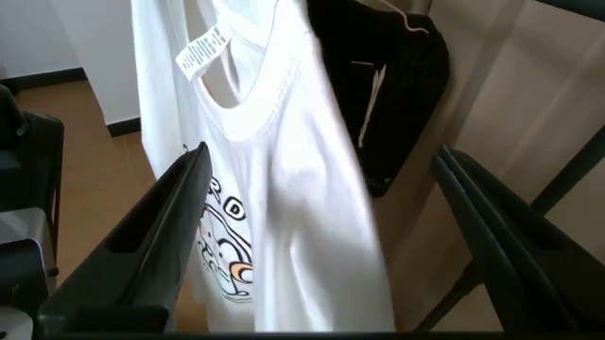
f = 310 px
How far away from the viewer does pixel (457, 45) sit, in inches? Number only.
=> 23.5
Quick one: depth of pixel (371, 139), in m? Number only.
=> 0.748
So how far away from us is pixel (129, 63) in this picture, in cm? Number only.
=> 157.6
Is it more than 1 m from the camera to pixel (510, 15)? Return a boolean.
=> False
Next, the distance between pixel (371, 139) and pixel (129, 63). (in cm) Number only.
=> 144.2
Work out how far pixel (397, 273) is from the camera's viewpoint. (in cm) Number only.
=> 118.5
